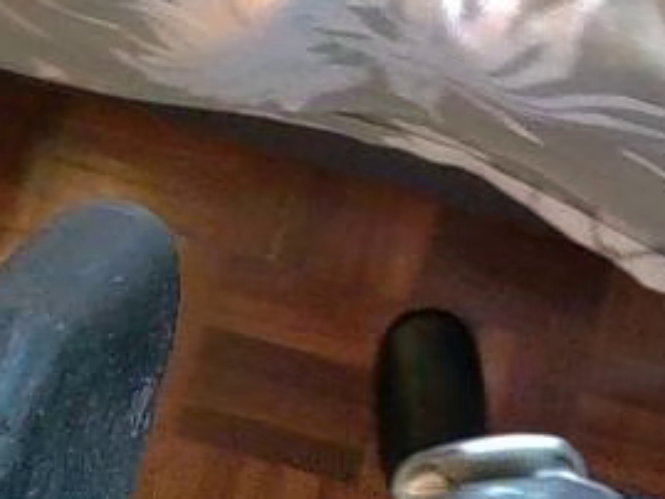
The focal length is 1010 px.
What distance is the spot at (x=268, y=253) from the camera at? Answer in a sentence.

The distance between the lens and the spot at (x=268, y=253) is 0.666 metres.

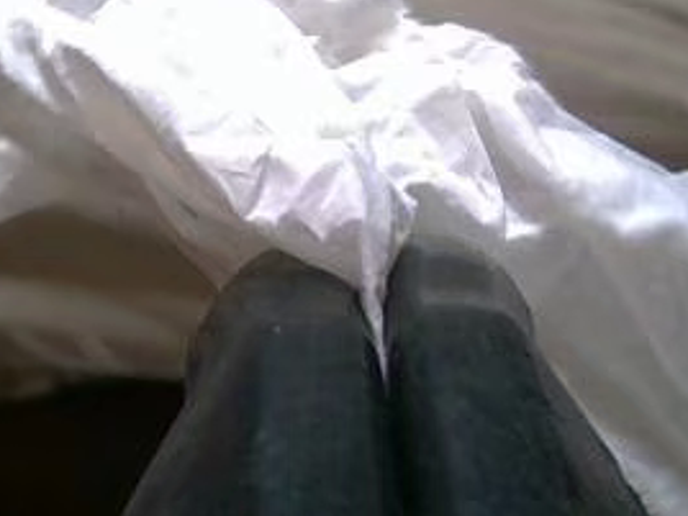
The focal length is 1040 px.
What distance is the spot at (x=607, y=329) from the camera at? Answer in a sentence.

The distance between the lens and the spot at (x=607, y=329) is 0.112 metres.

